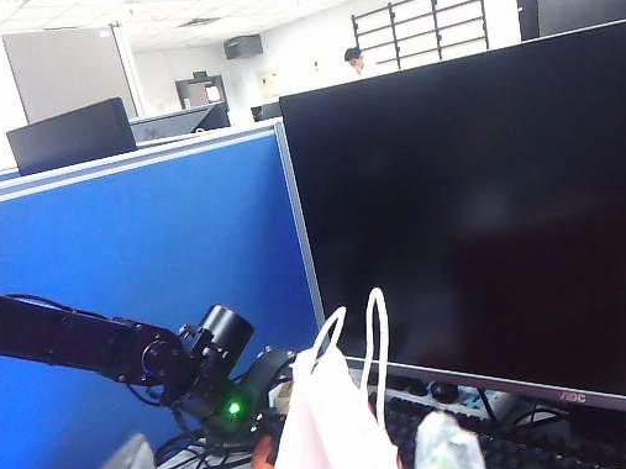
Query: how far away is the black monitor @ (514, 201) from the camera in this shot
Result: 0.550 m
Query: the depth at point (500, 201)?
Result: 0.558 m
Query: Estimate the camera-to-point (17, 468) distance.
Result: 0.739 m
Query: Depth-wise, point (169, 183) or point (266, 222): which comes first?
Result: Point (169, 183)
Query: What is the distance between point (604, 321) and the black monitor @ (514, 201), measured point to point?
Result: 0.142 m
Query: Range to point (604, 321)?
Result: 0.534 m
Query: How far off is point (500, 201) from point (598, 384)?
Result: 0.207 m
